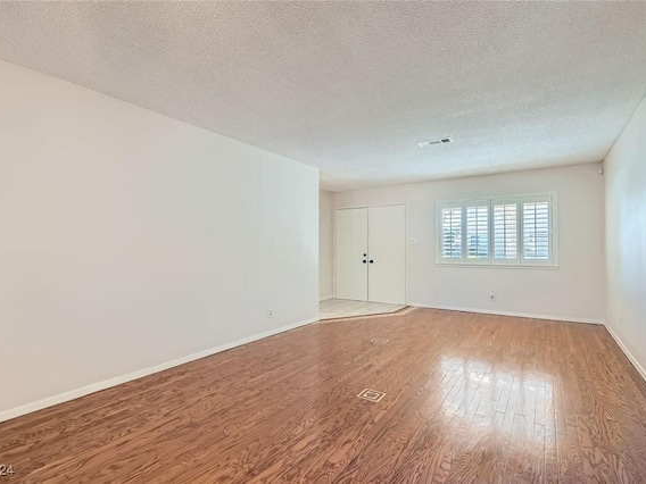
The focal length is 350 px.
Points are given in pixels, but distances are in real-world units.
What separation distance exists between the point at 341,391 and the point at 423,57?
8.73 ft

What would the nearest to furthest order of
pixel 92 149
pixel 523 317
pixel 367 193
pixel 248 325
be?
pixel 92 149 → pixel 248 325 → pixel 523 317 → pixel 367 193

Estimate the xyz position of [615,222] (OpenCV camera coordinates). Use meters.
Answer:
(3.72, -0.25, 4.57)

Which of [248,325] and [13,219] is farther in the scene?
[248,325]

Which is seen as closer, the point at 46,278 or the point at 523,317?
the point at 46,278

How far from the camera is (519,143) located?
14.8 ft

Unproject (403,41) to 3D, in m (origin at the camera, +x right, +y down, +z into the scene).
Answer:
(0.51, -1.28, 2.25)

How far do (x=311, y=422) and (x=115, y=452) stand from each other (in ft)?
4.01

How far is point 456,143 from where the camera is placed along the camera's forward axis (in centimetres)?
448

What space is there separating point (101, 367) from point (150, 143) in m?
2.10

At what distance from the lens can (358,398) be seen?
285 cm

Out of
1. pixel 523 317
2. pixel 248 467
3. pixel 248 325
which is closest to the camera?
pixel 248 467

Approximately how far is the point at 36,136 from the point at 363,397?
3264mm

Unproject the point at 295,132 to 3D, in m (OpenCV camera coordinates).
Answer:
(-0.33, -1.27, 4.05)

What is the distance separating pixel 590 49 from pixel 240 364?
391 cm

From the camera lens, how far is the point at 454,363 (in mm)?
3742

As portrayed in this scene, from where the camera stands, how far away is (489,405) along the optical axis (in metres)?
2.78

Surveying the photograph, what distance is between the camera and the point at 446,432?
2353mm

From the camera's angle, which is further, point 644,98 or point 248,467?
point 644,98

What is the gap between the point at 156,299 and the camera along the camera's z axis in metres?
3.42

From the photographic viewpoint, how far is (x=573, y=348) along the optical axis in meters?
4.27

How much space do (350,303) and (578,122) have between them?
4985 millimetres

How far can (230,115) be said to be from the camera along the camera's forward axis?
3.52 m
